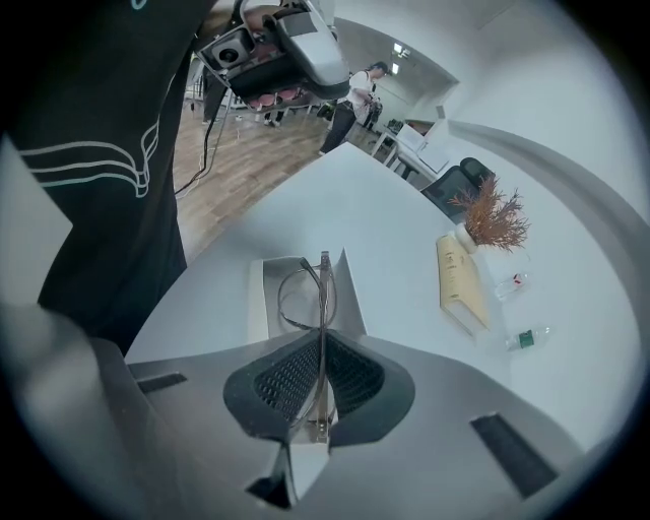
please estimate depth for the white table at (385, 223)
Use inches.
12.0
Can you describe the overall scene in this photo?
A gripper with dark textured fingers holds a pair of glasses over a pale table in a bright indoor room. Someone in dark clothing stands close by on the left, and another person is farther back on a wood-look floor. Various small items, including clear bottles, rest toward the right.
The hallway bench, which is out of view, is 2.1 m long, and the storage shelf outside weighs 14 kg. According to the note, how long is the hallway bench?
The hallway bench is 2.1 m long.
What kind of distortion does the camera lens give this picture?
Wide-angle fisheye distortion
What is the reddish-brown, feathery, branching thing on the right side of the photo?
It is a dried plant in a small white vase.
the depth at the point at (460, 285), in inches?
9.3
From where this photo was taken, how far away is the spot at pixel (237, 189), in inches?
46.7
